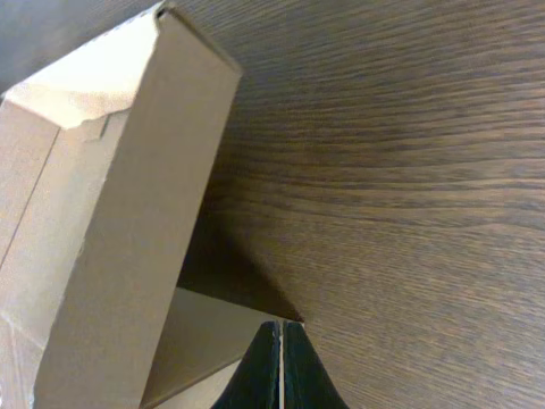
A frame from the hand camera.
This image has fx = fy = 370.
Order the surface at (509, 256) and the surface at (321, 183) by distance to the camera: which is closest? The nearer one is the surface at (509, 256).
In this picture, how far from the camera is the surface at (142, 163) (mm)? 93 mm, roughly.
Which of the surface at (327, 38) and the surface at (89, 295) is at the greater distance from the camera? The more distant is the surface at (327, 38).
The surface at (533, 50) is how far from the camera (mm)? I'd estimate 121 mm.
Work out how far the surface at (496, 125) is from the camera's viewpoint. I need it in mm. I'd say 130 mm.
